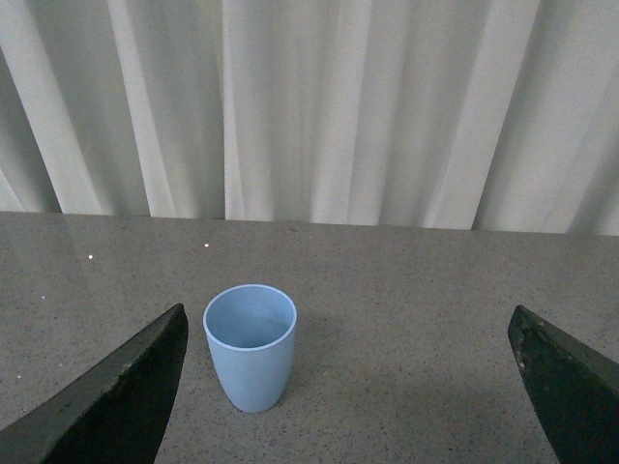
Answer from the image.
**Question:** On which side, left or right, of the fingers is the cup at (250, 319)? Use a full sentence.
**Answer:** Relative to my fingers, the cup at (250, 319) is on my left.

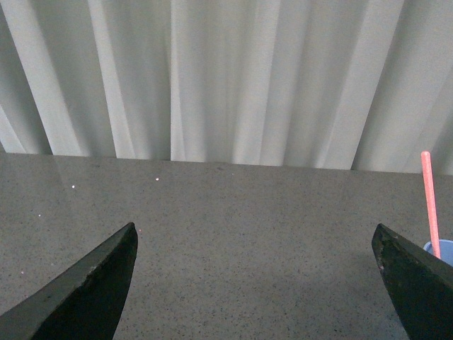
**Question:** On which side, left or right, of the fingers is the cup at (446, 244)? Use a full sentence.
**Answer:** Relative to my fingers, the cup at (446, 244) is on my right.

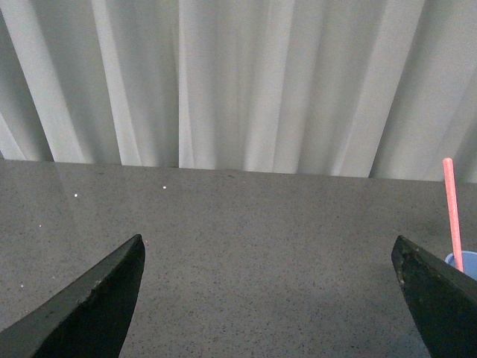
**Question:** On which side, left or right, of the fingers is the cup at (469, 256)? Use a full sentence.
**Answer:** Relative to my fingers, the cup at (469, 256) is on my right.

